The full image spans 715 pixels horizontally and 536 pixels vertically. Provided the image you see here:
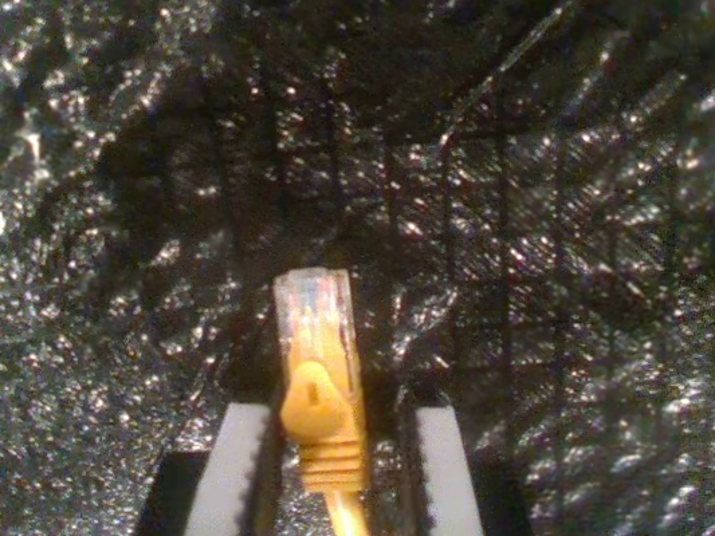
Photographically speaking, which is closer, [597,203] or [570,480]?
[597,203]

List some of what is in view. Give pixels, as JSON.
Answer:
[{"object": "cable", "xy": [323, 434]}, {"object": "clear plug", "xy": [315, 310]}]

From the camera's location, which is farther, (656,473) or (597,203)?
(656,473)

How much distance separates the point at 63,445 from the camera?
0.483 feet

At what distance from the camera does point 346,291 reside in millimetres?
134

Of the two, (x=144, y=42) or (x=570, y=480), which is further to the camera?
(x=570, y=480)

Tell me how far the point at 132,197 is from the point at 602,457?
9.8 centimetres

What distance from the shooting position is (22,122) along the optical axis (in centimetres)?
11.9

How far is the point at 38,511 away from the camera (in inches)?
6.05

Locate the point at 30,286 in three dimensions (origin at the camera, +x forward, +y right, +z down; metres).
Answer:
(0.132, -0.053, 0.003)

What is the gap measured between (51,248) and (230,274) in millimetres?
28

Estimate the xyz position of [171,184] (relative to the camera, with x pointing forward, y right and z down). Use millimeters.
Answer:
(125, -29, -13)

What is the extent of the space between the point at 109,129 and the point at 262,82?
0.02m

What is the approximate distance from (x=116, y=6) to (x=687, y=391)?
0.379 ft

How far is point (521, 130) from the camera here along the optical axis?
0.12 meters

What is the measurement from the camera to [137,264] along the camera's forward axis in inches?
5.18

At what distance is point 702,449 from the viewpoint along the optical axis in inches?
6.12

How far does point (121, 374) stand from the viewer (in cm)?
14.1
